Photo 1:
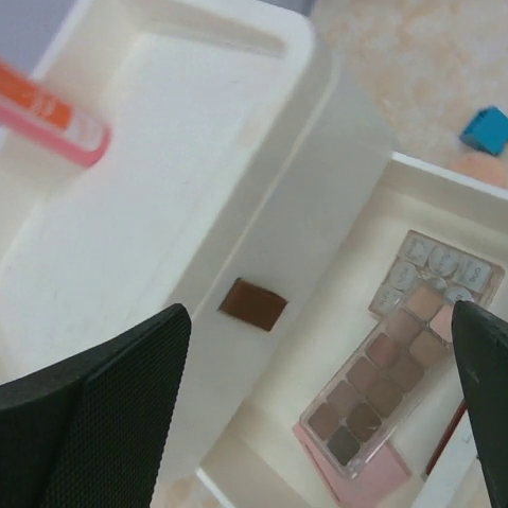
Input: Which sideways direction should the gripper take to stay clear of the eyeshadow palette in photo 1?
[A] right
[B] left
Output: B
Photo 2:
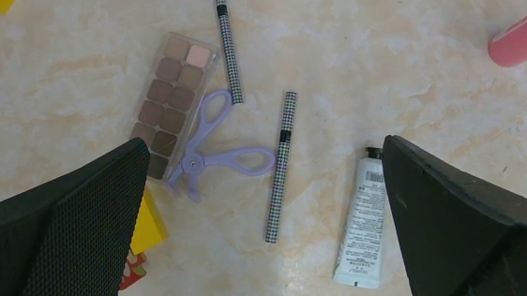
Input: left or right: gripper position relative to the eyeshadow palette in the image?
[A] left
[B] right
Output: B
